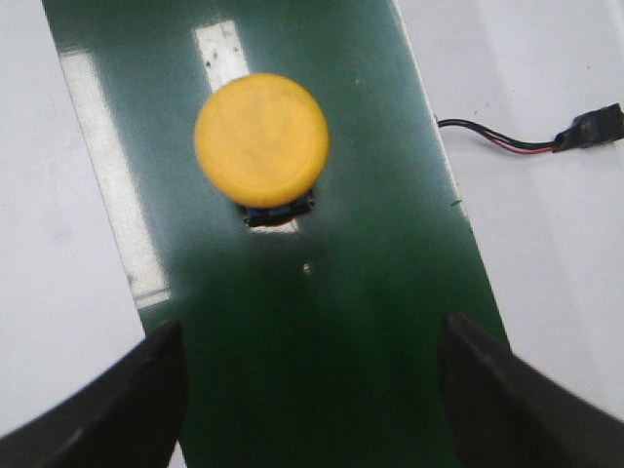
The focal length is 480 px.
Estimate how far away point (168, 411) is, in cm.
10.1
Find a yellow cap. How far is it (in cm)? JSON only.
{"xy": [260, 137], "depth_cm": 14.0}
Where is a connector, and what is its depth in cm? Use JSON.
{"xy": [598, 126], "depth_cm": 27.8}
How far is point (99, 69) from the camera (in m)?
0.206
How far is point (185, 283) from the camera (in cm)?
20.4
